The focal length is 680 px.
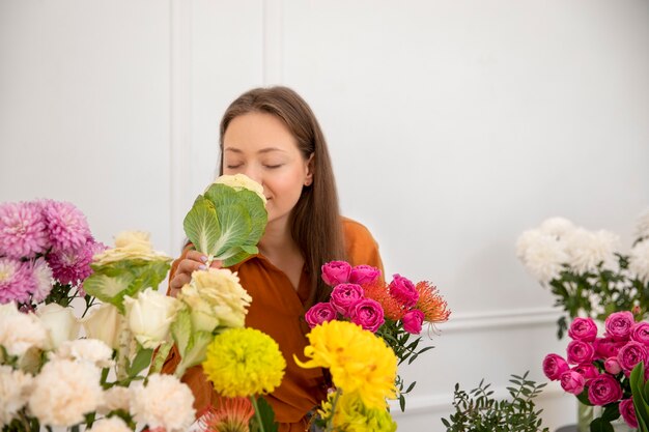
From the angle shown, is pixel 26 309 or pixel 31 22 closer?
pixel 26 309

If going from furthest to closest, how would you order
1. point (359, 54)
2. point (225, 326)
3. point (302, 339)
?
point (359, 54)
point (302, 339)
point (225, 326)

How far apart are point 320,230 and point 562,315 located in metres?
1.27

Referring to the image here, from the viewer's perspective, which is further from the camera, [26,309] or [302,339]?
[302,339]

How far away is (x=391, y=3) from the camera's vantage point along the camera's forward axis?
2.01 metres

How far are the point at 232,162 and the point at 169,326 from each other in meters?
0.74

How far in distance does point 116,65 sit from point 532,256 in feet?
4.11

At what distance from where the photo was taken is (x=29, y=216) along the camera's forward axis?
23.5 inches

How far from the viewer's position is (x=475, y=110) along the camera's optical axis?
2.16 m

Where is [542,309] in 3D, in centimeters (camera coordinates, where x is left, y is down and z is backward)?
(-74, 31, -230)

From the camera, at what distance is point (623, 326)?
3.05ft

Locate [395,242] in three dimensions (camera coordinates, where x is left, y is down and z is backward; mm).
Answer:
(-214, 81, -2059)

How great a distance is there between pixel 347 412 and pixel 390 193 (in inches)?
58.8

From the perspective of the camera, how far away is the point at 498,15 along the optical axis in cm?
219

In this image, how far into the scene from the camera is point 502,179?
7.30ft

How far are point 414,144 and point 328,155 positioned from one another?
2.33 ft

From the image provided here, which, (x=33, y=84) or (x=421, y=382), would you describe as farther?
(x=421, y=382)

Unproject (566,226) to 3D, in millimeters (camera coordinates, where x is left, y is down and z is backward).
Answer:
(-723, 31, -2037)

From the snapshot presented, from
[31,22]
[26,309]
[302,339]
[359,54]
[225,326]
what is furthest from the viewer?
[359,54]

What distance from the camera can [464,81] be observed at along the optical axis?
214 centimetres

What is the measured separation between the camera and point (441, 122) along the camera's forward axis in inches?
82.9

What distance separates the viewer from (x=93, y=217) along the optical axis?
67.7 inches

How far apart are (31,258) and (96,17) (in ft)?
4.06
